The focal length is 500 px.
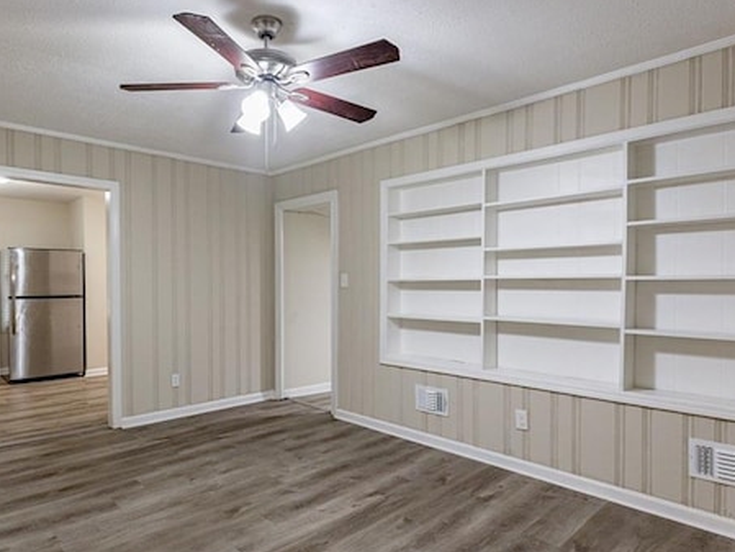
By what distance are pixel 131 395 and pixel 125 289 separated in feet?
3.09

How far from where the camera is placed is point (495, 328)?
146 inches

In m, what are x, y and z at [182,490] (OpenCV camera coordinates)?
(-1.14, 1.31, 2.97)

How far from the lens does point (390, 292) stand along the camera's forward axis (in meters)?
4.25

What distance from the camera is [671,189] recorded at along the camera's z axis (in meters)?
2.98

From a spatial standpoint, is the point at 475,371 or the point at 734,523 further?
the point at 475,371

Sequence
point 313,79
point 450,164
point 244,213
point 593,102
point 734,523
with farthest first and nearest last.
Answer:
point 244,213 > point 450,164 > point 593,102 > point 734,523 > point 313,79

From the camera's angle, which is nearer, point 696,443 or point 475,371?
point 696,443

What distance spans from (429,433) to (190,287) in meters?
2.55

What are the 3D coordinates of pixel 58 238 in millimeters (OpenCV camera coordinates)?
(-4489, -547, 6782)

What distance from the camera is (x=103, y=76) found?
9.07 ft

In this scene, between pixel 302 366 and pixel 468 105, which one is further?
pixel 302 366

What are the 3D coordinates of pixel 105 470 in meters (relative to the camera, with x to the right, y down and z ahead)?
(-1.78, 1.32, 3.23)

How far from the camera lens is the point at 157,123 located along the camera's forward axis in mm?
3618

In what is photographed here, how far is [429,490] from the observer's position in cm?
311

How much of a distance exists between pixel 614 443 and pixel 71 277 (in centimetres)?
642

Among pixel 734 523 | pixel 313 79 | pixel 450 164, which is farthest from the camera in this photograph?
pixel 450 164

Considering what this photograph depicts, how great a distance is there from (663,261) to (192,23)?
277 cm

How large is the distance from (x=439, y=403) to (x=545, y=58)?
2.45 meters

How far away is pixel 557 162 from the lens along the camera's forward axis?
3.41m

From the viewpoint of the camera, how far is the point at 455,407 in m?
3.76

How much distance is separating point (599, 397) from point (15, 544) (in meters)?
3.23

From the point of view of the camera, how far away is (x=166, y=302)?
4471 mm
